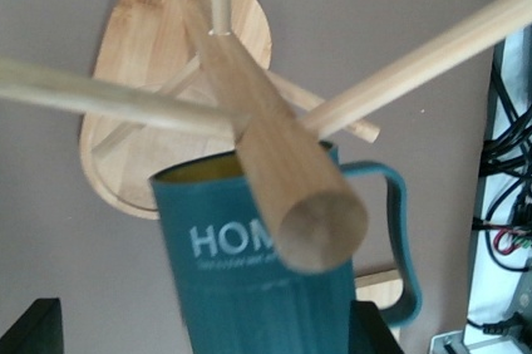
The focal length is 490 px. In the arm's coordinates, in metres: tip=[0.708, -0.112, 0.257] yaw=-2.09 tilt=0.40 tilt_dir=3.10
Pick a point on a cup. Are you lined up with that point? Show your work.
Cup: at (264, 314)
Going straight down, the gripper lands at: (197, 283)
Error right in the image ≈ 0.022 m
Error up in the image ≈ -0.007 m
Image right, in the arm's axes = (cos(yaw), sin(yaw)) = (cos(-2.09), sin(-2.09)) = (-0.496, -0.868)
Image up, in the arm's axes = (-sin(yaw), cos(yaw)) = (0.868, -0.496)
Move = error right × image right + error up × image up = 0.022 × (-0.496, -0.868) + (-0.007) × (0.868, -0.496) = (-0.017, -0.016) m
Target = tip + move = (0.708, -0.112) + (-0.017, -0.016) = (0.691, -0.128) m
Distance to move = √((-0.017)² + (-0.016)²) = 0.023 m
Lined up (within 0.02 m)? 0.023 ≥ 0.02, so no
